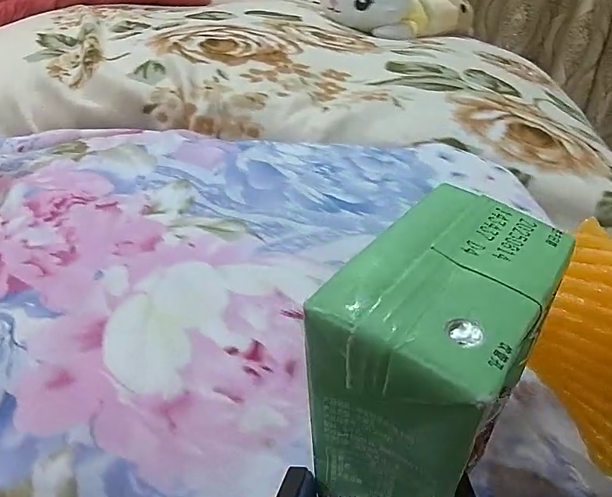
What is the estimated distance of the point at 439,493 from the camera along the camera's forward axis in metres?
0.078

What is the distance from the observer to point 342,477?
9.1 centimetres

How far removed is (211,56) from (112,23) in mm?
218

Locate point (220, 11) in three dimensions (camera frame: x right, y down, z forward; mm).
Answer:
(-130, -347, 636)

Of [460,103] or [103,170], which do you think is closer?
[103,170]

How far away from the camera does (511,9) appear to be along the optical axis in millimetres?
1254

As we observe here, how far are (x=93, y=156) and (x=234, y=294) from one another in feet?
0.607

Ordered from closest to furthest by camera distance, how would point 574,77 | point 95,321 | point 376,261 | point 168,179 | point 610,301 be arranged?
point 376,261
point 610,301
point 95,321
point 168,179
point 574,77

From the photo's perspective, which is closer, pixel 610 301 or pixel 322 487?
pixel 322 487

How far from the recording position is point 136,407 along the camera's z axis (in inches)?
6.54

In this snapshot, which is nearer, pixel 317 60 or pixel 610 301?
pixel 610 301

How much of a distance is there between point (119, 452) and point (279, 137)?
343 mm

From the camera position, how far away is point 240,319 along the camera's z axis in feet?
0.690

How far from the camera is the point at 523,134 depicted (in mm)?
446

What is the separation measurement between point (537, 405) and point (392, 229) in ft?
0.483

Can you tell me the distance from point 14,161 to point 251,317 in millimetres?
249

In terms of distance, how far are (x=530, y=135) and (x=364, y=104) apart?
0.554ft

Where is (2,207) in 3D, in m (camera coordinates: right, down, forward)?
(-0.195, -0.037, 0.268)

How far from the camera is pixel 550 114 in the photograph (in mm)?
522

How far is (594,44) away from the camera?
122.2cm

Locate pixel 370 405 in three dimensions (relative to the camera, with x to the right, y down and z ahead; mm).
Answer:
(10, 24, 72)

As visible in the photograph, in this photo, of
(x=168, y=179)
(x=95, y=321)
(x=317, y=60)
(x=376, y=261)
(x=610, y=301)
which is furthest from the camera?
(x=317, y=60)

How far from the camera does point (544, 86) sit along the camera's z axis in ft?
2.181
